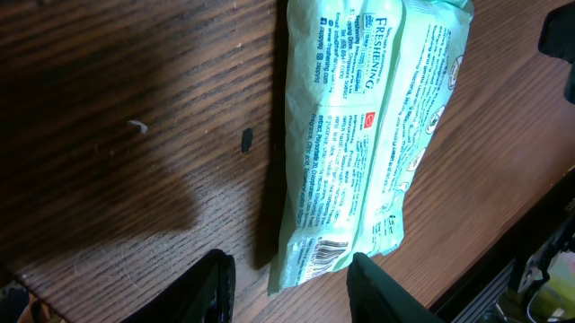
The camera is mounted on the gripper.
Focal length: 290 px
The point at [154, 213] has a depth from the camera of 9.5 cm.
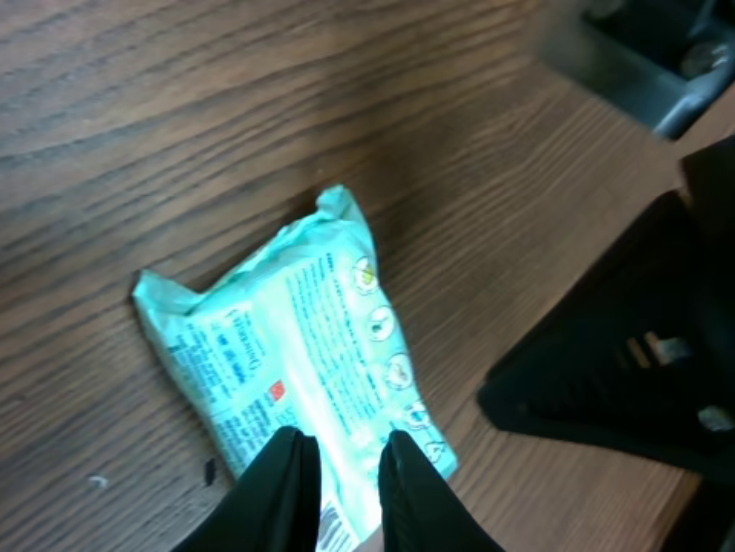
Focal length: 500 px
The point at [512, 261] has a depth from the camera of 24.5 cm.
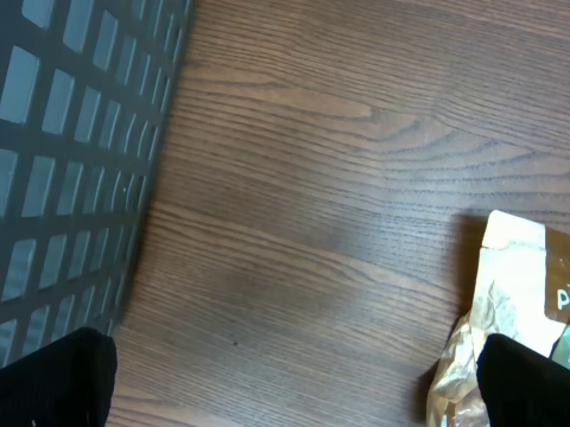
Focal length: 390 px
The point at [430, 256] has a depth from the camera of 30.8 cm.
